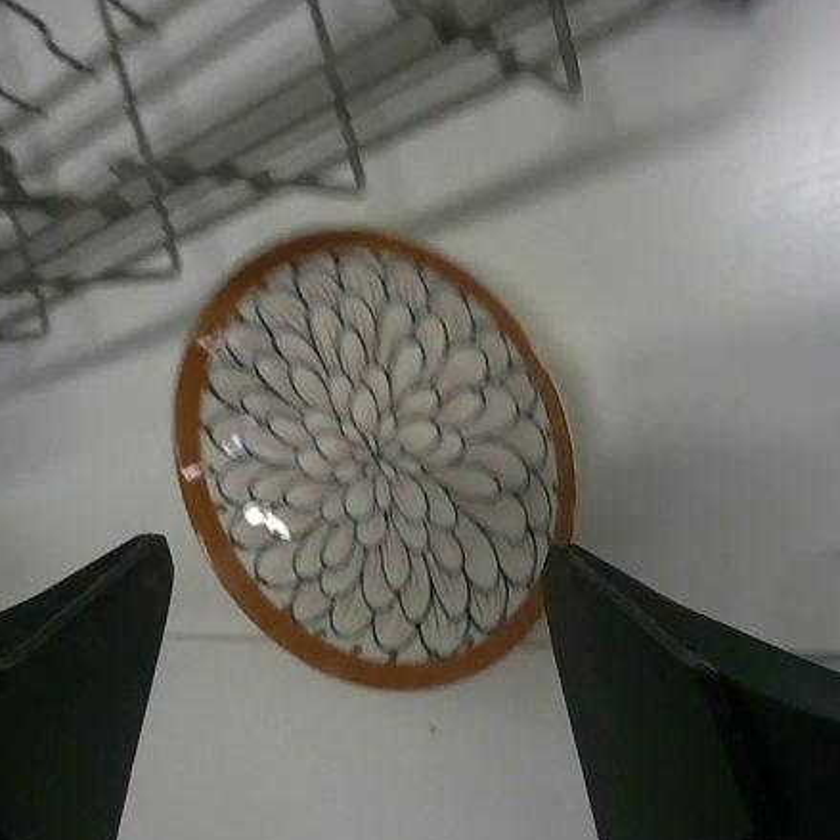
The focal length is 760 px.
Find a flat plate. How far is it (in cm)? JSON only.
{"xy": [375, 456], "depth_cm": 35.4}
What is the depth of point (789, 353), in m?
0.26
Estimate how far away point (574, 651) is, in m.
0.13
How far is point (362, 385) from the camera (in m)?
0.35
